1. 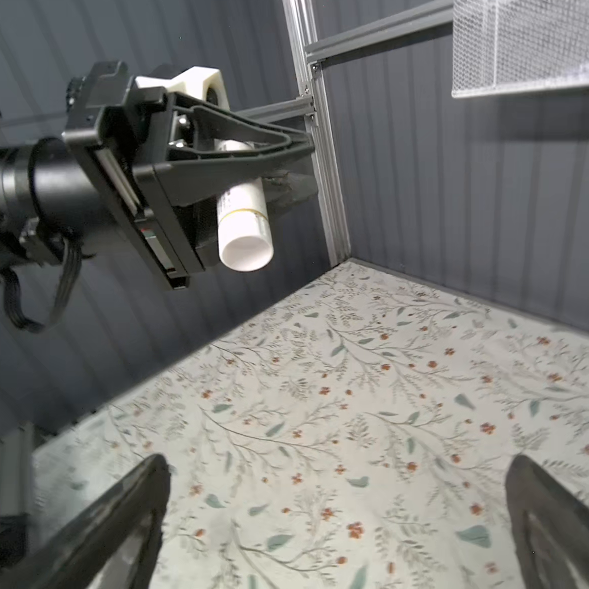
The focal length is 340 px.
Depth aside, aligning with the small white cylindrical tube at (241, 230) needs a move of 42mm left and 36mm up.
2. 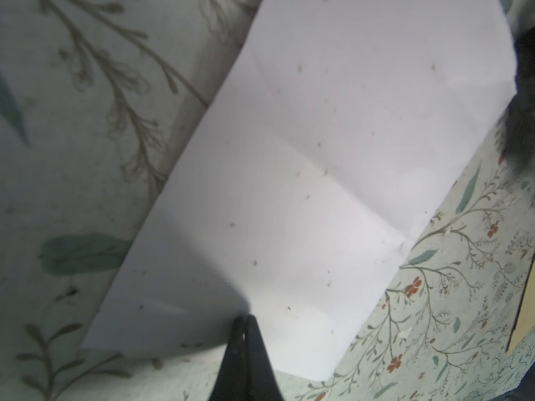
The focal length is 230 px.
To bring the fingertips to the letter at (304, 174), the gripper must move 24mm right, 58mm up and 18mm forward.
